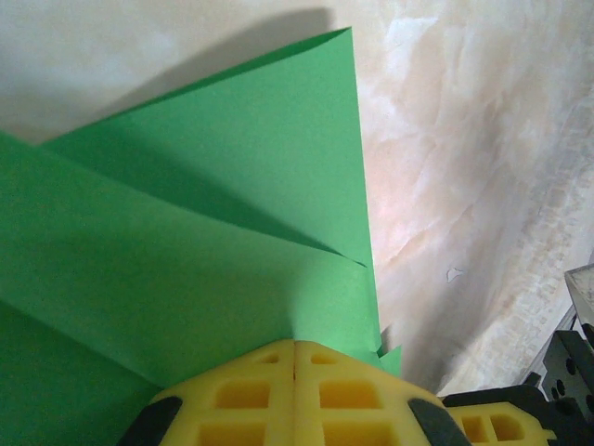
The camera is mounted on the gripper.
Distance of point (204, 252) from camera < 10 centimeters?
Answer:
Yes.
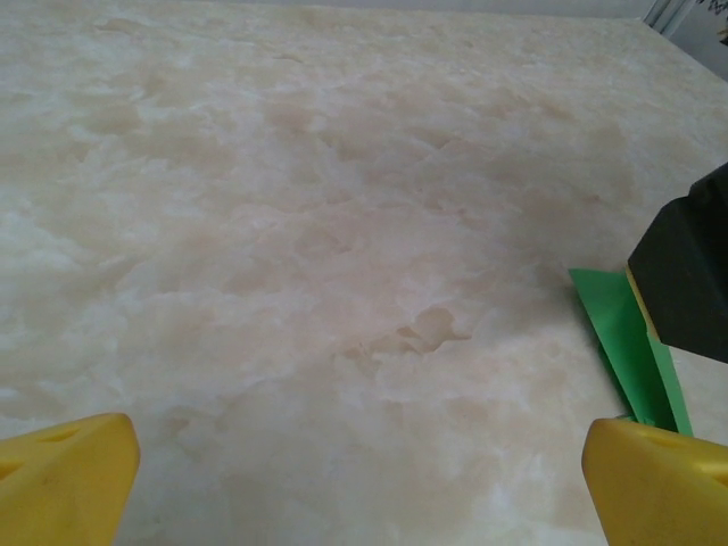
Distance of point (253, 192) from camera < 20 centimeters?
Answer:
No.
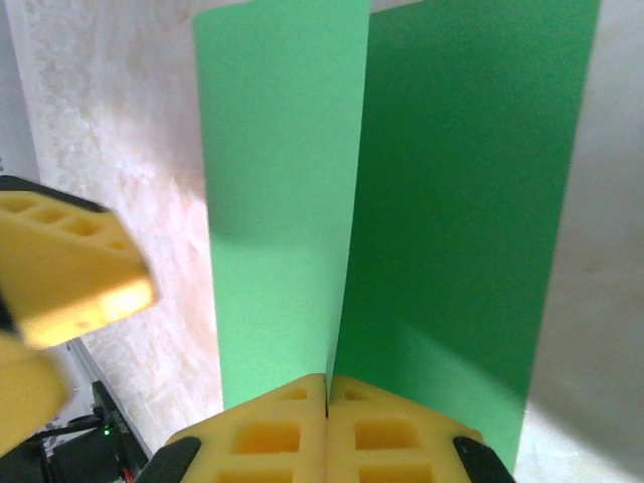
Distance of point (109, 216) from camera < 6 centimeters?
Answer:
No.
